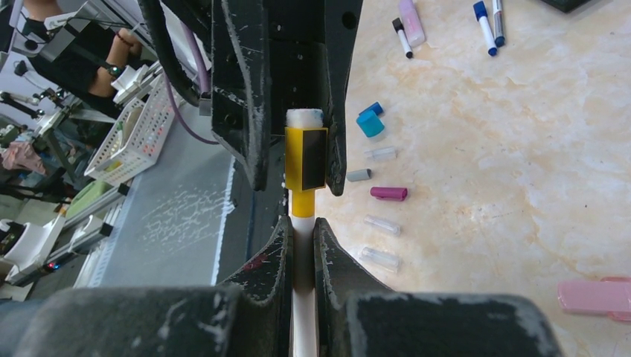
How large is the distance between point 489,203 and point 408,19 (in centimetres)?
33.9

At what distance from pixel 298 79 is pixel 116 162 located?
2.589 ft

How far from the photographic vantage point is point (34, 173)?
9.661 ft

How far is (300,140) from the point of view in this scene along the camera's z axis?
115 mm

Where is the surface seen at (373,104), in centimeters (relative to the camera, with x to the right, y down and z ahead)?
(7.8, -10.4, 43.8)

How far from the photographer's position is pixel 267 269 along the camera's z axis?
87 mm

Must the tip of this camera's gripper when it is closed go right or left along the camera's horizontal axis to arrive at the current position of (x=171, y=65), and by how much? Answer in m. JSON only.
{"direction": "left", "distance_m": 0.066}

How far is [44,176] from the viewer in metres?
2.936

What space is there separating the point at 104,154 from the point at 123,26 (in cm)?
35.8

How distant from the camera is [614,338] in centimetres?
20.4

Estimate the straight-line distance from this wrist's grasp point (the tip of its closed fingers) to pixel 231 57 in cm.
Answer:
8.9

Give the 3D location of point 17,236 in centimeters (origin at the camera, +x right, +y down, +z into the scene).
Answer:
(-80.3, 14.9, 85.6)

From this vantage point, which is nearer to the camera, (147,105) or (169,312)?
(169,312)

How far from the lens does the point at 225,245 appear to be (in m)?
0.473

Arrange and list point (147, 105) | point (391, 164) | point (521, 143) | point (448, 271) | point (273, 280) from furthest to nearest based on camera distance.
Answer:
point (147, 105), point (391, 164), point (521, 143), point (448, 271), point (273, 280)

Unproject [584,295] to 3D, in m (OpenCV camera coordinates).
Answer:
(0.179, 0.077, 0.212)

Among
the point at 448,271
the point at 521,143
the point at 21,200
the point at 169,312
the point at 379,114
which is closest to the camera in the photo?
the point at 169,312

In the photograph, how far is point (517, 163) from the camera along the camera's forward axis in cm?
29.7

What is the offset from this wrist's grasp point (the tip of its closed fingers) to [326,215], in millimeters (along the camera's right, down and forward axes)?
(17, 22, 251)

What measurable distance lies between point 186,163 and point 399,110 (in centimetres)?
48.5

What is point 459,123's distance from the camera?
0.359 m

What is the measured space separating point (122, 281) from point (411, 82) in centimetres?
60.5

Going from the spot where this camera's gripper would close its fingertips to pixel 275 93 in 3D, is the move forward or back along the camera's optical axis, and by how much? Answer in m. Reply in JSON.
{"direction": "forward", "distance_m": 0.023}

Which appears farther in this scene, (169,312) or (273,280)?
(273,280)

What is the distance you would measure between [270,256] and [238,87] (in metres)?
0.098

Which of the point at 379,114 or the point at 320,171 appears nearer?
the point at 320,171

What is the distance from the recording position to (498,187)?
0.296 meters
